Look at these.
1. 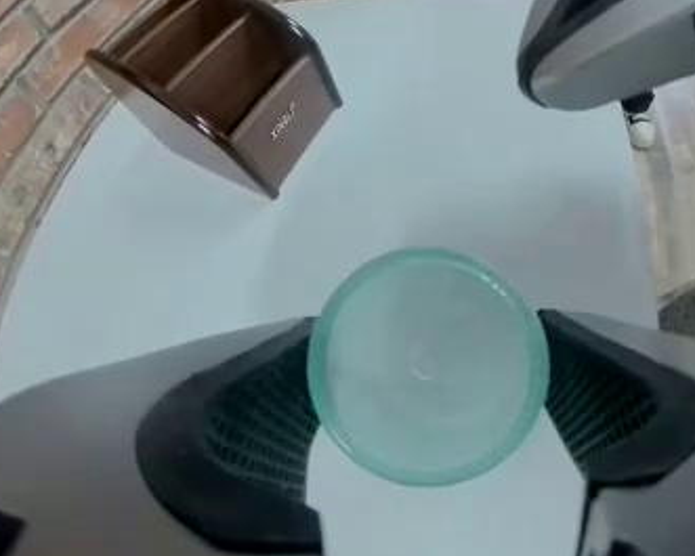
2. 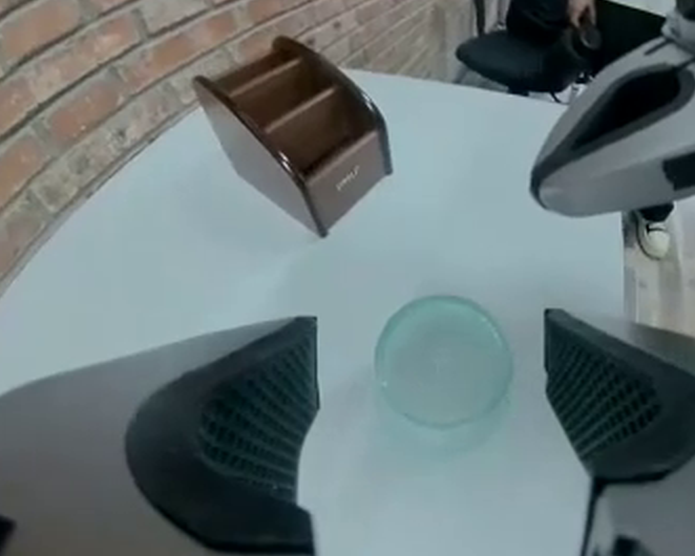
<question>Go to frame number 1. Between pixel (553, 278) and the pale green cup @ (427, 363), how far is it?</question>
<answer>As the crow flies, the pale green cup @ (427, 363) to pixel (553, 278) is 13.1 cm.</answer>
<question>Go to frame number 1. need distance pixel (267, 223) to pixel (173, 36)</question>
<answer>Pixel (267, 223) and pixel (173, 36) are 15.4 cm apart.</answer>
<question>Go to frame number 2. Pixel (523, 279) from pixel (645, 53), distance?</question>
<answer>Pixel (523, 279) and pixel (645, 53) are 18.0 cm apart.</answer>
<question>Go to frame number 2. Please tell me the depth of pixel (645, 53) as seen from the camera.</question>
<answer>Pixel (645, 53) has a depth from the camera of 8.5 cm.</answer>
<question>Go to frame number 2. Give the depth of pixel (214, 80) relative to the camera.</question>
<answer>The distance from the camera to pixel (214, 80) is 25.0 cm.</answer>
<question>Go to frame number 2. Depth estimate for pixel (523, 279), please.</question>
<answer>The scene depth at pixel (523, 279) is 22.3 cm.</answer>
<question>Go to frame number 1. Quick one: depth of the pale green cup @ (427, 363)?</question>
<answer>The z-distance from the camera to the pale green cup @ (427, 363) is 6.7 cm.</answer>
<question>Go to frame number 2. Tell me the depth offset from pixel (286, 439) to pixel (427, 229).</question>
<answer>Pixel (427, 229) is more remote from the camera than pixel (286, 439) by 17.7 cm.</answer>
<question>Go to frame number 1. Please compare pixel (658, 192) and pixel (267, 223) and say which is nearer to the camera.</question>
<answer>Of pixel (658, 192) and pixel (267, 223), the one in front from the camera's view is pixel (267, 223).</answer>
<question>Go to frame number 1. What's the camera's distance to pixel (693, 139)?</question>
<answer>Measured from the camera, pixel (693, 139) is 61.9 cm away.</answer>
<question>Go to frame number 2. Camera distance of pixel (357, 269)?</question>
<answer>The range from the camera to pixel (357, 269) is 26.4 cm.</answer>
